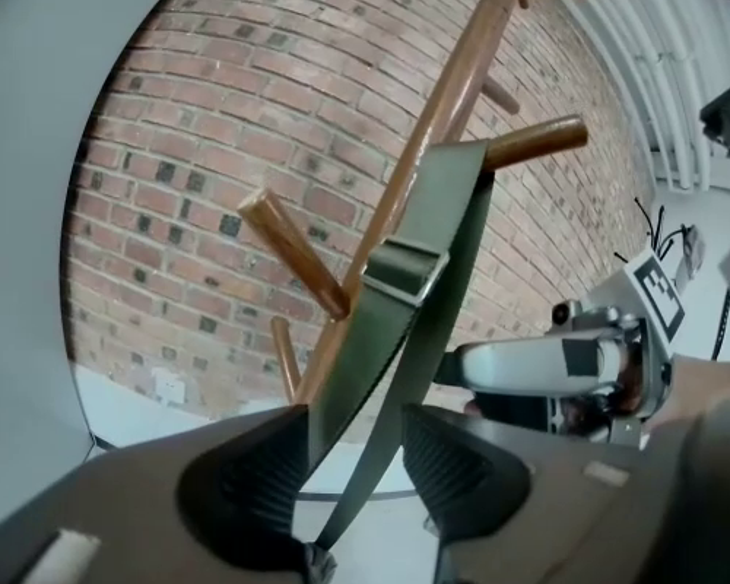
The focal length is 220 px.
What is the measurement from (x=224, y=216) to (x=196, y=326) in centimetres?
26.4

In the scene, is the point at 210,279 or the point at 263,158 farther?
the point at 210,279

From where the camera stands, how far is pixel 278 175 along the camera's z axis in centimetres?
39.4

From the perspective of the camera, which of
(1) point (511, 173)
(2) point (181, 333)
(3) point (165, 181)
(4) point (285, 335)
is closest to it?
(4) point (285, 335)

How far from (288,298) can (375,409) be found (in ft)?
1.527

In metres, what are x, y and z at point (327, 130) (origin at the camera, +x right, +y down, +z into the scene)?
(-0.073, -0.329, 0.390)

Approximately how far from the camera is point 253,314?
466 millimetres

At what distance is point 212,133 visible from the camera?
331 mm

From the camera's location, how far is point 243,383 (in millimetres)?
510

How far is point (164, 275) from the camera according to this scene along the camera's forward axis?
38.3 centimetres

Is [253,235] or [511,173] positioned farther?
[511,173]

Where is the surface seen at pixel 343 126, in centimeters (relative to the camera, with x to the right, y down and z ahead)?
(-4.1, -34.2, 39.4)

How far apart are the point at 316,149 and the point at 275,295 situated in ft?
1.054

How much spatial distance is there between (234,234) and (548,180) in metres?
0.910

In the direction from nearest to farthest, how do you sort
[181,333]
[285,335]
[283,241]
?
[283,241] < [285,335] < [181,333]

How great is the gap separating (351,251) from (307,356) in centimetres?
28.5

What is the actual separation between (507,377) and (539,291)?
82.5cm

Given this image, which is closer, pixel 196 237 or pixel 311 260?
pixel 311 260

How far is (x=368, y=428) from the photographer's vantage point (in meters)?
0.687

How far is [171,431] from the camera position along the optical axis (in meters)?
0.484

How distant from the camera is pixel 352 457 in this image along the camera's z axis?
0.693 metres

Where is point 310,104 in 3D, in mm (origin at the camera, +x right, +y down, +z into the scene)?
(-107, -382, 363)

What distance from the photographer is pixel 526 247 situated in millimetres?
610
